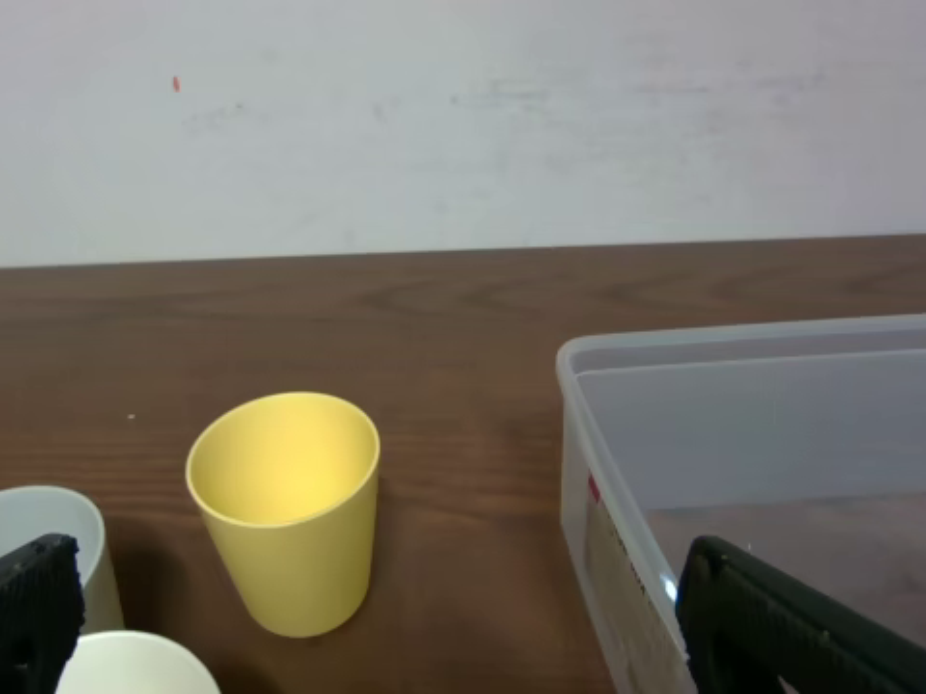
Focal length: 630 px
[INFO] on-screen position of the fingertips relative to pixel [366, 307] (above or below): Below.
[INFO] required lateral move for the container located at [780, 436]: Right.
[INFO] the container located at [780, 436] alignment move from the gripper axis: Right: 20 centimetres, down: 10 centimetres.
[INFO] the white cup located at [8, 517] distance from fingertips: 21 centimetres.
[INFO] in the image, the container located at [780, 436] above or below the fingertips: Above.
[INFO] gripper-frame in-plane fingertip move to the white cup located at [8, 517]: Left: 14 centimetres, down: 10 centimetres.
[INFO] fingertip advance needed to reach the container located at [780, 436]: 18 centimetres.
